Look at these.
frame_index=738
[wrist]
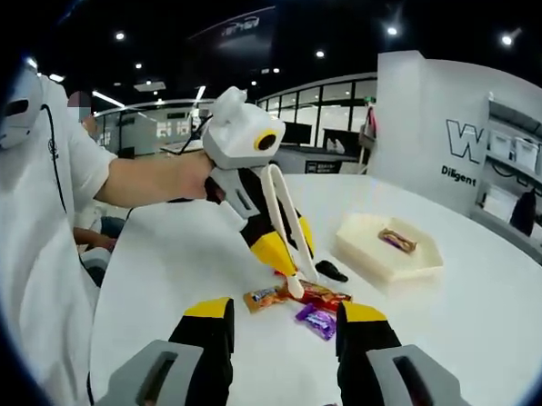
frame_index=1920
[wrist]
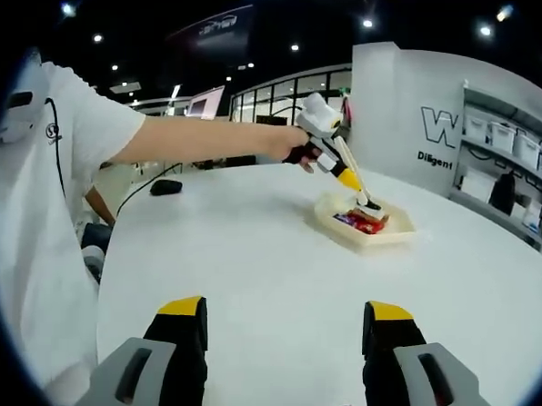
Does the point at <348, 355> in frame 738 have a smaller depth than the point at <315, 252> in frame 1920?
Yes.

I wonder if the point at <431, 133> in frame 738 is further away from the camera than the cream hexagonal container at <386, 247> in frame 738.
Yes.

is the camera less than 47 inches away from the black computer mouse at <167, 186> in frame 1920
Yes.

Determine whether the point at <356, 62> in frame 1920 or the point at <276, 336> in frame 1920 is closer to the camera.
The point at <276, 336> in frame 1920.

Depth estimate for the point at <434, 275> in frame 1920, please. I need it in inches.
7.9 inches.

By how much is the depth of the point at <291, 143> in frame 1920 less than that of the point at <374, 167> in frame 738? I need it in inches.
82.3 inches.

